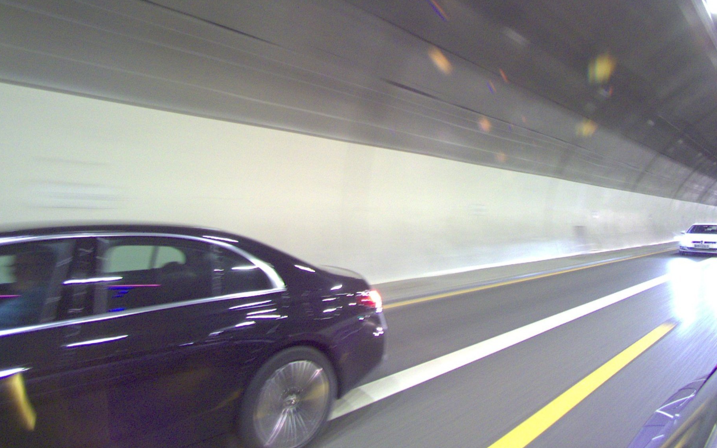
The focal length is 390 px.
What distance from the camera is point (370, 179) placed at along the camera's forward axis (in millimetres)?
8864

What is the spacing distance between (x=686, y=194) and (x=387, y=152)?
31.7 meters

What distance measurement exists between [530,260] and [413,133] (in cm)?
711

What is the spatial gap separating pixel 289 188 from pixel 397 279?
332cm

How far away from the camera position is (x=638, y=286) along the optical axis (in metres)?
8.97

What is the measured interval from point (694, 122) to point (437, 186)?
17529 mm

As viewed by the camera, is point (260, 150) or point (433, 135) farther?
point (433, 135)

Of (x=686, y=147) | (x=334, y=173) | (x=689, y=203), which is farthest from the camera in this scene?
(x=689, y=203)

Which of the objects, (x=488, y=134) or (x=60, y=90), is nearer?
(x=60, y=90)

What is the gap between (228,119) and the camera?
254 inches

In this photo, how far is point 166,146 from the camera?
19.6ft

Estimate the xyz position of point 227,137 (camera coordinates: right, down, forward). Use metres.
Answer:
(-2.21, -1.40, 6.54)

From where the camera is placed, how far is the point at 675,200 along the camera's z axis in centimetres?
2816

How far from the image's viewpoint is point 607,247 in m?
18.7

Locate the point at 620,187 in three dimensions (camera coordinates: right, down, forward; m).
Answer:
(13.20, -1.77, 19.90)

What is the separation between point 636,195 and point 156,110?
80.0 feet

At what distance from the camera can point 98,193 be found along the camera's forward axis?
17.9 ft

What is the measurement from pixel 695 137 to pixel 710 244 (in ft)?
25.5

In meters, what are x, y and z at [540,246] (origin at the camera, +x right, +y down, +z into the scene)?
(6.56, 0.79, 14.25)

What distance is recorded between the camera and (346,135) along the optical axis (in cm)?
808

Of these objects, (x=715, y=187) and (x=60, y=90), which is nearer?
(x=60, y=90)

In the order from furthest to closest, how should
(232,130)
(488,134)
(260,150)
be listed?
1. (488,134)
2. (260,150)
3. (232,130)

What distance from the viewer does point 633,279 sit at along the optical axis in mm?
10042
